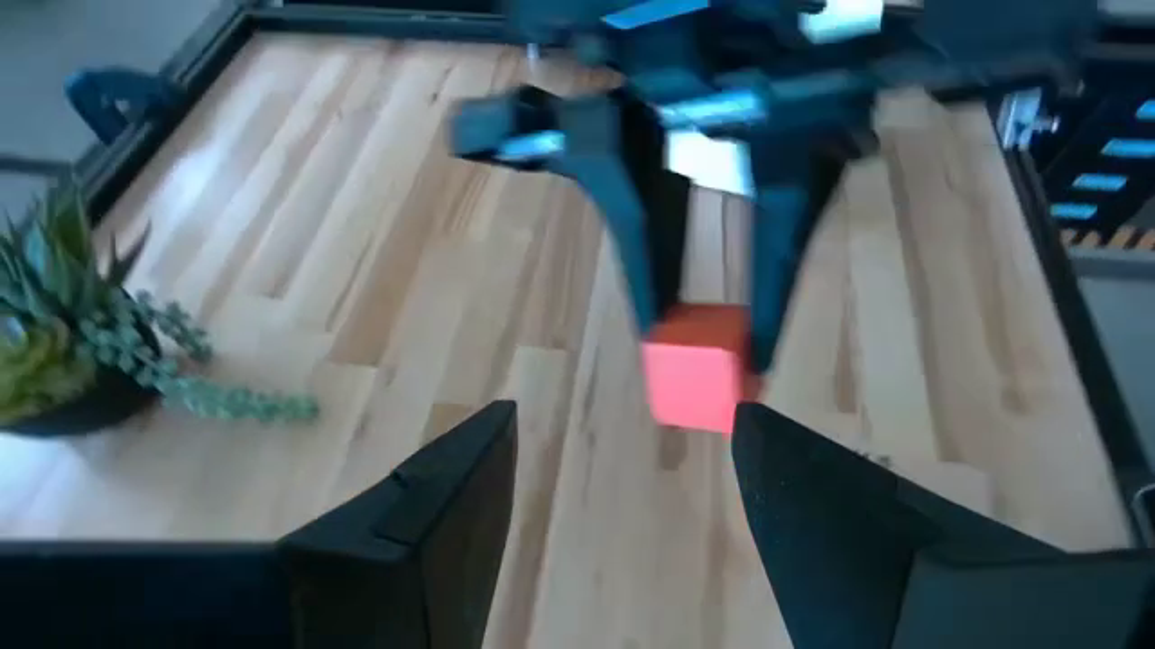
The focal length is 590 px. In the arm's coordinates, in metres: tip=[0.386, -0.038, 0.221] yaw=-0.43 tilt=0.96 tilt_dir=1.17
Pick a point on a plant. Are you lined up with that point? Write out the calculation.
Plant: at (65, 300)
Spot straight below the gripper: (622, 628)
Error right in the image ≈ -0.307 m
Error up in the image ≈ 0.154 m
Image right, in the arm's axes = (cos(yaw), sin(yaw)) = (cos(-0.43), sin(-0.43)) = (0.909, -0.417)
Image up, in the arm's axes = (-sin(yaw), cos(yaw)) = (0.417, 0.909)
Move = error right * image right + error up * image up = -0.307 * (0.909, -0.417) + 0.154 * (0.417, 0.909) = (-0.215, 0.268) m
New position = tip + move = (0.386, -0.038) + (-0.215, 0.268) = (0.171, 0.230) m
Length of the move = sqrt((-0.215)^2 + 0.268^2) = 0.344 m
Lined up (within 0.02 m)? 0.344 >= 0.02, so no
